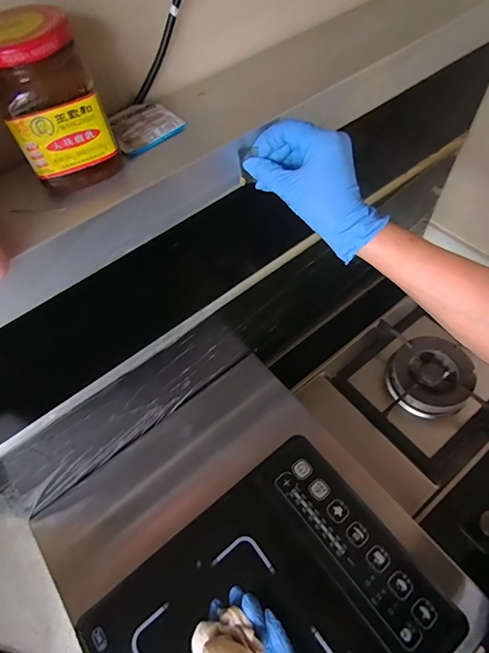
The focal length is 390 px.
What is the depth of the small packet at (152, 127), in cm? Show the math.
Edge pixels: (119, 149), (179, 117)
Actual size ≈ 6.3 cm
Size in the image = sqrt((179 - 119)^2 + (149 - 117)^2) = 68 px
Distance from the camera = focal length * actual size / size in the image = 390 * 6.3 / 68 = 36.1 cm
